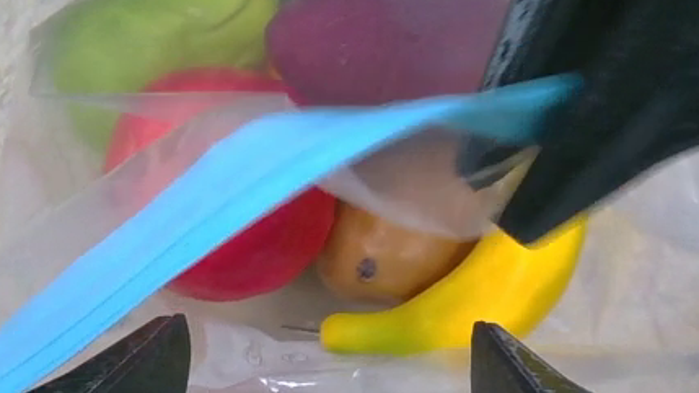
On the horizontal axis of the image, the green pear is positioned relative to the gripper on the left.
The gripper lines up with the red apple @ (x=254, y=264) by moving to the left.
Along the image's vertical axis, the green pear is displaced from the red apple in this direction: up.
